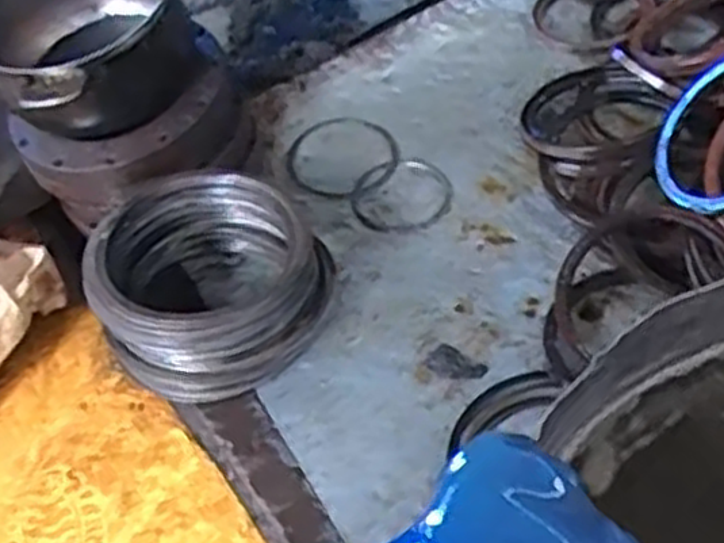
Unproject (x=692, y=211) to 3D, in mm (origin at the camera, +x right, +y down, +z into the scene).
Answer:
(348, -63, 1001)

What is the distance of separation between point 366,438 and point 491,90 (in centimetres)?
55.0

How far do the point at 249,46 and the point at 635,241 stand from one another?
67.2 centimetres

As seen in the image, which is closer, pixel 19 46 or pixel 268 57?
pixel 19 46

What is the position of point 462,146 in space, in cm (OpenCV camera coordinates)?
(13.0, -16.2, 123.8)

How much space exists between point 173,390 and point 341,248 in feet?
0.88

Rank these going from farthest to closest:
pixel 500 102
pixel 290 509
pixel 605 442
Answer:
1. pixel 500 102
2. pixel 290 509
3. pixel 605 442

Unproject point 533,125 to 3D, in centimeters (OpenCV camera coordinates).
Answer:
(21.5, -18.3, 119.2)

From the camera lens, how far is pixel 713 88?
107.0 cm

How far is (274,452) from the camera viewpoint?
0.96 metres

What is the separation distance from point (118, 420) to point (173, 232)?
21.9 cm

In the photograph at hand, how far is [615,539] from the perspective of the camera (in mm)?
463

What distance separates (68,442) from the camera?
41.74 inches

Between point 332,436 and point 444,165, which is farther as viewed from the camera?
point 444,165

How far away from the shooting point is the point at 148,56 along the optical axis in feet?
3.52

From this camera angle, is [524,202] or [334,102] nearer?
[524,202]

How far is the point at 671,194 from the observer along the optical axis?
3.381ft

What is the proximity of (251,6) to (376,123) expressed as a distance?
0.36 metres

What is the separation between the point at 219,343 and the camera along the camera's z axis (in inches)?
37.19

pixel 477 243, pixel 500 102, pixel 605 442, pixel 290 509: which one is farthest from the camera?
pixel 500 102

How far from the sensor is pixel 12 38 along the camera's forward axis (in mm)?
1226

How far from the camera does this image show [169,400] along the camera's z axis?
1.01m

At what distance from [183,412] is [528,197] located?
47.8 centimetres
